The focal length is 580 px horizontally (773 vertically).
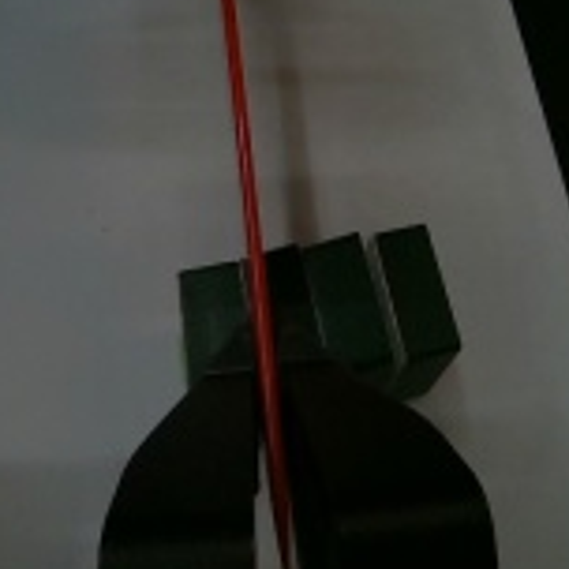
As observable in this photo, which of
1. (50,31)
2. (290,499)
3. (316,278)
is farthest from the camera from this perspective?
(50,31)

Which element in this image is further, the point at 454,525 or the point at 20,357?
the point at 20,357

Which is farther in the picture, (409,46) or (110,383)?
(409,46)

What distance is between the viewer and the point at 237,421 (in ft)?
0.31

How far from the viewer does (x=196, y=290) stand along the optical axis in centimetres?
17.8

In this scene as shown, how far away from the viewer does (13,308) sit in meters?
0.20

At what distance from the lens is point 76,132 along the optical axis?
23.0cm

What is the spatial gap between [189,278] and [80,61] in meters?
0.11

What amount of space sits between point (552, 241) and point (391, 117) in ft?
0.25

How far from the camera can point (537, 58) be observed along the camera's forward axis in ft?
0.89

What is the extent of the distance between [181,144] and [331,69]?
72 millimetres

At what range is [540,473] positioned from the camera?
0.20 m

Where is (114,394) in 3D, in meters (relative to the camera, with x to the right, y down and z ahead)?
(-0.058, 0.028, 0.195)

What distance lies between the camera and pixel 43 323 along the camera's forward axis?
20.1cm

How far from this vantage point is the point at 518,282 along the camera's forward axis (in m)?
0.23

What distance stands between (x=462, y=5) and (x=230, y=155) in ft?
0.43

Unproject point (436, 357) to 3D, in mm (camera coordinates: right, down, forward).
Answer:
(46, 17, 181)

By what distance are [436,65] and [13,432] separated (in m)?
0.21

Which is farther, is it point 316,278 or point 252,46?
point 252,46

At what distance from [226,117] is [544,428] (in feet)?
0.49

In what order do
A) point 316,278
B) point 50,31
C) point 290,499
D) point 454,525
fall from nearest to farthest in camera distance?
point 454,525 → point 290,499 → point 316,278 → point 50,31

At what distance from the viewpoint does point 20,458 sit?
0.18 m

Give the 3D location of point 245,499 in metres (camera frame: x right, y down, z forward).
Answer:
(-0.005, 0.022, 0.079)
